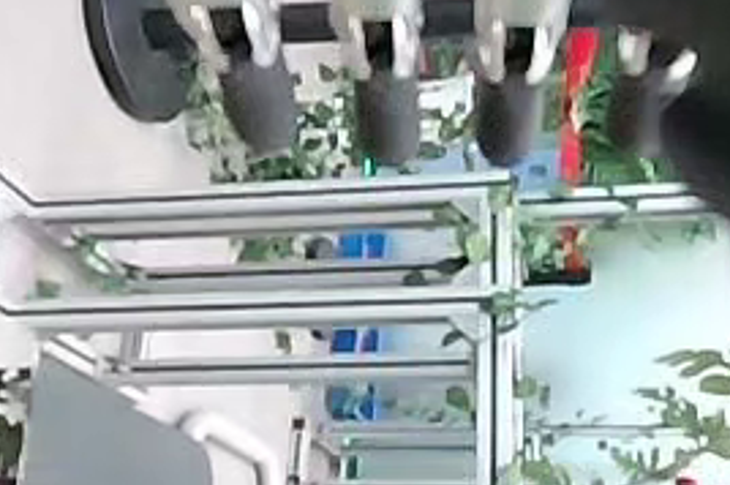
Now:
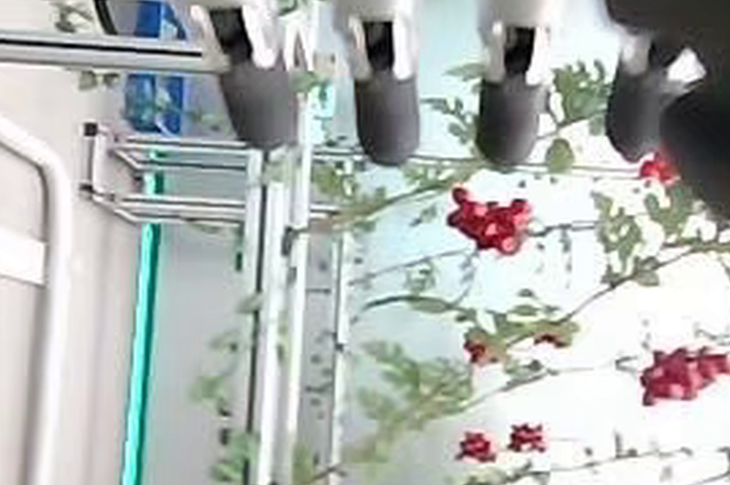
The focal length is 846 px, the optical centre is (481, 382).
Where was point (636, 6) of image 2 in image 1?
on the gripper
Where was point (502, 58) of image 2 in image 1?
on the gripper
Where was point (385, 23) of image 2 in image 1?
on the gripper
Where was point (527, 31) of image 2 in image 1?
on the gripper
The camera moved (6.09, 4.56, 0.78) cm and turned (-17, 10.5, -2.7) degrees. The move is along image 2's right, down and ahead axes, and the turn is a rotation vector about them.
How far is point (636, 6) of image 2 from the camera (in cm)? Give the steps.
In image 1: it moves with the camera, so can't triangulate
Depth by eye ≈ 7.6 cm
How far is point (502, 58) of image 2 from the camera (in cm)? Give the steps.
In image 1: it moves with the camera, so can't triangulate
Depth by eye ≈ 16.8 cm
